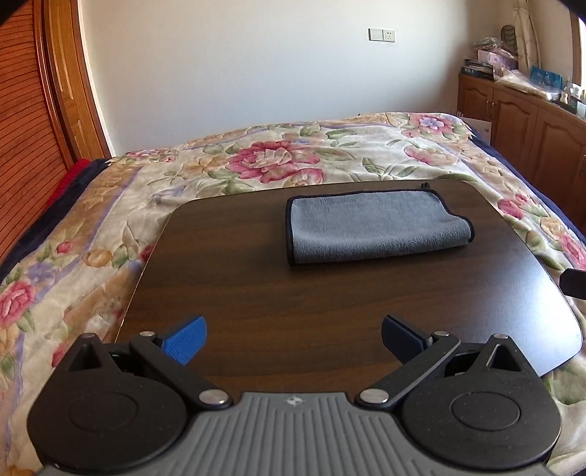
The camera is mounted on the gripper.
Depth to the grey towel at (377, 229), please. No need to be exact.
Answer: approximately 41cm
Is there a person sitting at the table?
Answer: No, nobody is there.
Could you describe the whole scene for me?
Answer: A dark brown table stands on or in front of a surface covered with a floral fabric, and a folded grey cloth lies on the table. Behind it are a pale wall with an outlet, a brown curtain or wood-toned panel on the left, and a wooden cabinet with items on top on the right. A black and grey gripper with blue pads fills the bottom of the view.
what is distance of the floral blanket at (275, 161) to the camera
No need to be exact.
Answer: approximately 72cm
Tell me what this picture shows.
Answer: A gripper with blue pads faces a dark table holding a folded grey cloth, with floral fabric spread around it.
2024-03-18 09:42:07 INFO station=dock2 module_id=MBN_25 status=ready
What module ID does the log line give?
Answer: MBN_25
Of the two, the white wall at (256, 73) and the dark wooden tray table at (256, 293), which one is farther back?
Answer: the white wall
